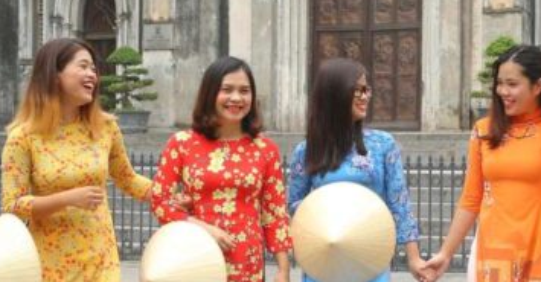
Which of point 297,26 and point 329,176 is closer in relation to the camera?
point 329,176

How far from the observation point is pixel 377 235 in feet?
16.2

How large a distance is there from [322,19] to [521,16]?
406cm

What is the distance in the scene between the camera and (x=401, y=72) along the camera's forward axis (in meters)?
22.4

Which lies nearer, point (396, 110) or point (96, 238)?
point (96, 238)

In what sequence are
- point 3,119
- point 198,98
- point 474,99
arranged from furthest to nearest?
point 3,119, point 474,99, point 198,98

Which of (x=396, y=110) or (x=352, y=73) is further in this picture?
(x=396, y=110)

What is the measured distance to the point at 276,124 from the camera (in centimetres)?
2293

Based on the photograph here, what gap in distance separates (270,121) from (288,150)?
7.85 ft

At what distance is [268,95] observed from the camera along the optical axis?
75.0ft

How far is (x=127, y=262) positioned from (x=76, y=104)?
10.2m

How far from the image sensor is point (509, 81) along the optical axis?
4976 millimetres

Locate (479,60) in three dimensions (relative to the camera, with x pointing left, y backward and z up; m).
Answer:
(-3.56, -21.39, 1.38)

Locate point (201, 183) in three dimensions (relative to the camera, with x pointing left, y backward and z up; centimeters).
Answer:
(26, -485, -16)

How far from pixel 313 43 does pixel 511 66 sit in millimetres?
18259

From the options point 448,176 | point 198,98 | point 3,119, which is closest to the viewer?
point 198,98

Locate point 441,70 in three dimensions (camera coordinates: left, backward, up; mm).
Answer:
(-2928, -21520, 1205)

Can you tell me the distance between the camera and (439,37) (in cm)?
2157

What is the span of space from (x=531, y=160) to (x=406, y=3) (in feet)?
57.9

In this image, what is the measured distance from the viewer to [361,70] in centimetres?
520

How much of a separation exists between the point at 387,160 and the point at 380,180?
9 centimetres

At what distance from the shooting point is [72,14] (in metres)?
25.7

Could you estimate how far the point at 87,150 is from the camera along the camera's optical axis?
507 centimetres
